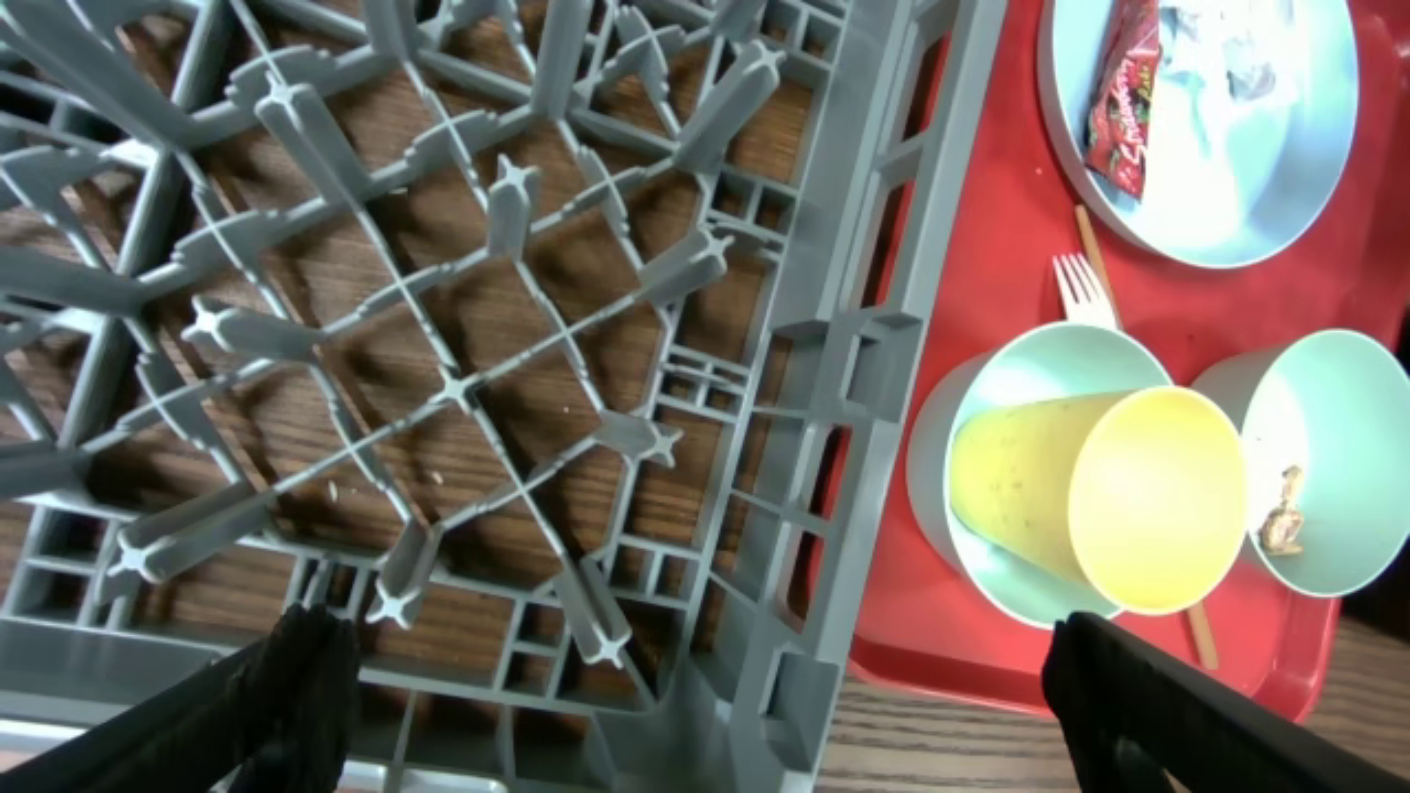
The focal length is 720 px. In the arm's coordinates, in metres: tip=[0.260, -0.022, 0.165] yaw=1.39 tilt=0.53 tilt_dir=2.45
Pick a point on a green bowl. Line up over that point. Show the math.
Green bowl: at (1069, 360)
Where the gripper would land: (571, 491)
Gap right in the picture ≈ 0.201 m
Gap up in the picture ≈ 0.052 m
Picture right, in the arm's axes = (cos(yaw), sin(yaw)) = (cos(1.39), sin(1.39)) = (0.180, 0.984)
Picture up, in the arm's axes = (-sin(yaw), cos(yaw)) = (-0.984, 0.180)
Move = gap right * picture right + gap up * picture up = 0.201 * (0.180, 0.984) + 0.052 * (-0.984, 0.180) = (-0.015, 0.207) m
Goal = tip + move = (0.260, -0.022) + (-0.015, 0.207) = (0.245, 0.185) m
Length of the move = sqrt((-0.015)^2 + 0.207^2) = 0.208 m
Already lined up (within 0.02 m)? 0.208 >= 0.02, so no
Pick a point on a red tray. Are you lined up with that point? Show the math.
Red tray: at (937, 646)
Where the gripper would land: (571, 491)
Gap right in the picture ≈ 0.161 m
Gap up in the picture ≈ -0.073 m
Picture right, in the arm's axes = (cos(yaw), sin(yaw)) = (cos(1.39), sin(1.39)) = (0.180, 0.984)
Picture up, in the arm's axes = (-sin(yaw), cos(yaw)) = (-0.984, 0.180)
Move = gap right * picture right + gap up * picture up = 0.161 * (0.180, 0.984) + (-0.073) * (-0.984, 0.180) = (0.101, 0.145) m
Goal = tip + move = (0.260, -0.022) + (0.101, 0.145) = (0.361, 0.123) m
Length of the move = sqrt(0.101^2 + 0.145^2) = 0.177 m
Lined up (within 0.02 m)? 0.177 >= 0.02, so no
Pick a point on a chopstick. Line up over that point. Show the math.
Chopstick: at (1212, 653)
Where the gripper would land: (571, 491)
Gap right in the picture ≈ 0.320 m
Gap up in the picture ≈ -0.091 m
Picture right, in the arm's axes = (cos(yaw), sin(yaw)) = (cos(1.39), sin(1.39)) = (0.180, 0.984)
Picture up, in the arm's axes = (-sin(yaw), cos(yaw)) = (-0.984, 0.180)
Move = gap right * picture right + gap up * picture up = 0.320 * (0.180, 0.984) + (-0.091) * (-0.984, 0.180) = (0.147, 0.298) m
Goal = tip + move = (0.260, -0.022) + (0.147, 0.298) = (0.407, 0.276) m
Length of the move = sqrt(0.147^2 + 0.298^2) = 0.332 m
Already lined up (within 0.02 m)? 0.332 >= 0.02, so no
